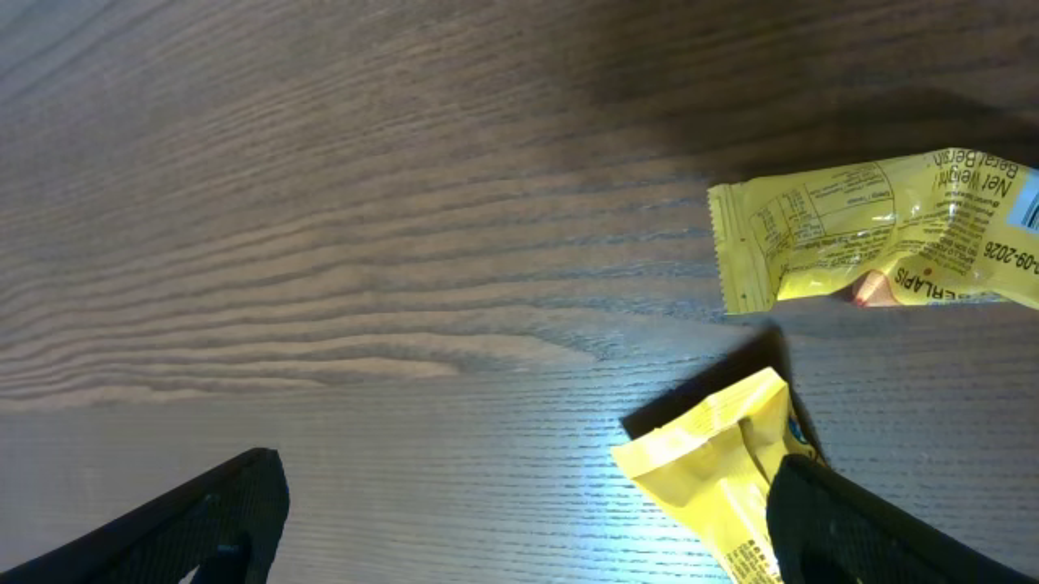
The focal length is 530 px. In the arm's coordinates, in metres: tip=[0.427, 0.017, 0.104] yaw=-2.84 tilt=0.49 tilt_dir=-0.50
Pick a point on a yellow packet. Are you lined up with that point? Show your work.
Yellow packet: at (918, 221)
Spot straight below the gripper: (624, 350)
Gap right in the image: about 0.082 m
Gap up in the image: about 0.049 m
Image right, in the arm's axes = (cos(yaw), sin(yaw)) = (cos(-2.84), sin(-2.84)) = (-0.955, -0.297)
Image up, in the arm's axes = (-sin(yaw), cos(yaw)) = (0.297, -0.955)
Move = gap right * image right + gap up * image up = 0.082 * (-0.955, -0.297) + 0.049 * (0.297, -0.955) = (-0.064, -0.071) m
New position = tip + move = (0.427, 0.017) + (-0.064, -0.071) = (0.363, -0.054) m
Distance to move = sqrt((-0.064)^2 + (-0.071)^2) = 0.096 m
Lined up (within 0.02 m)? 0.096 >= 0.02, so no
